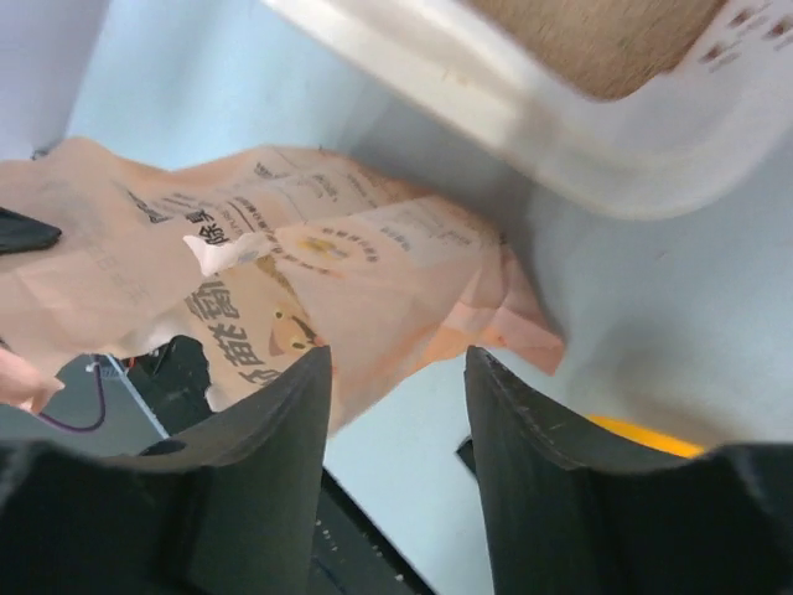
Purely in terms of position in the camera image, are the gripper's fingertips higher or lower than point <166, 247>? lower
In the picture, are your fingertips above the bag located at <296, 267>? no
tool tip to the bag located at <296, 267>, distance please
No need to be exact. 3 inches
